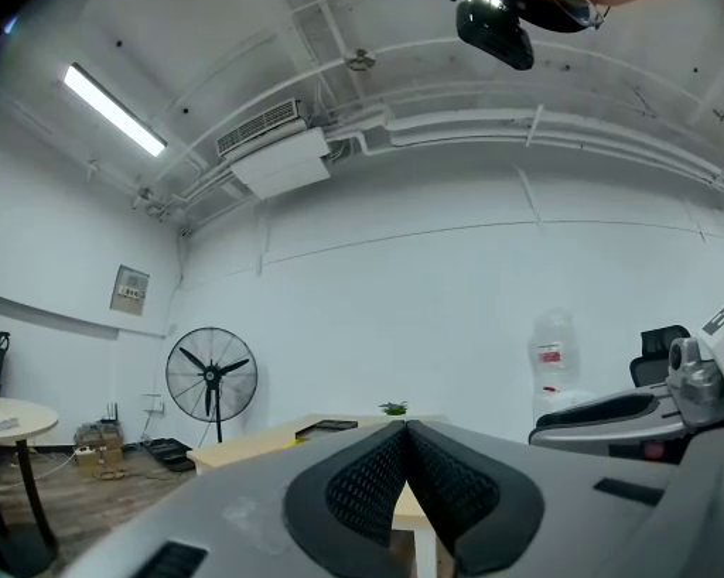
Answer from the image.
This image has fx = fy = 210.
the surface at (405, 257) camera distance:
63in
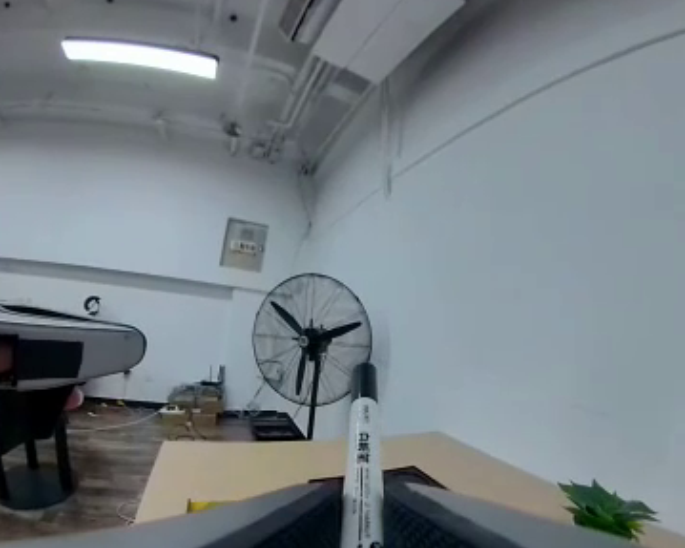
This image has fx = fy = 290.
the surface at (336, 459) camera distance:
26in
